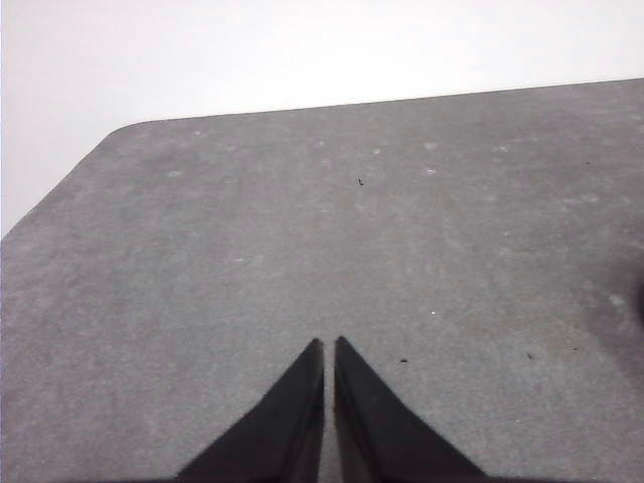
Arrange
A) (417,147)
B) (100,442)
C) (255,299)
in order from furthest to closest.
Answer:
(417,147) → (255,299) → (100,442)

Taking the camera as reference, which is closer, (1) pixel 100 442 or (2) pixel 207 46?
(1) pixel 100 442

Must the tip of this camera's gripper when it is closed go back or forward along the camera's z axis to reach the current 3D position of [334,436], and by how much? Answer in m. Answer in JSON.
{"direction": "forward", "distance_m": 0.113}

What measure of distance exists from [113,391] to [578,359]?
27.1 cm

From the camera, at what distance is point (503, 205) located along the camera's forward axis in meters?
0.420

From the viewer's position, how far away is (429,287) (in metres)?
0.329

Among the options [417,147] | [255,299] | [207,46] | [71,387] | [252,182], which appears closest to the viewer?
[71,387]

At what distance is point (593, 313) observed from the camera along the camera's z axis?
0.295 meters

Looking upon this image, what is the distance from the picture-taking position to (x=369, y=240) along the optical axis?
1.267ft

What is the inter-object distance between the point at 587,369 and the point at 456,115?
45.4 centimetres

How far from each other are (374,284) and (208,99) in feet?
1.602

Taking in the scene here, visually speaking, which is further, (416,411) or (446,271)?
(446,271)

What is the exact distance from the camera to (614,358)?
0.864 ft

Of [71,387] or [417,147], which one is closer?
[71,387]

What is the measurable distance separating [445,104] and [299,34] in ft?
0.770

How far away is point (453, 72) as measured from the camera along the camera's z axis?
0.700 meters

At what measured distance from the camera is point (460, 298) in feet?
1.039

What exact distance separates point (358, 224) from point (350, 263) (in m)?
0.058

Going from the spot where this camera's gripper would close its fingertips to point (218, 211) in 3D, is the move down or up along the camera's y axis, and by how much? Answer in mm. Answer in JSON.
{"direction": "up", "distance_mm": 59}

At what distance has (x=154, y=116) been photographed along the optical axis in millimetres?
703

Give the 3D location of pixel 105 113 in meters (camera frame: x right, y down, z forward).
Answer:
(-0.339, -0.195, 0.695)

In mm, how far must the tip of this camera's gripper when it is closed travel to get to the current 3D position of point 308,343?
172

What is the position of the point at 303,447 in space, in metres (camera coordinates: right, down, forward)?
(-0.005, 0.038, 0.086)

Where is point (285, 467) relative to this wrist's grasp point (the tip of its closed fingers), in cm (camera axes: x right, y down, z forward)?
(-0.8, 0.6, -5.1)

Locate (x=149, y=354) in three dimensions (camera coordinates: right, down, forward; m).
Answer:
(-0.115, 0.072, 0.293)

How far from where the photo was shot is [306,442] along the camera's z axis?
89 millimetres

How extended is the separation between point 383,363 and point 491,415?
64 mm
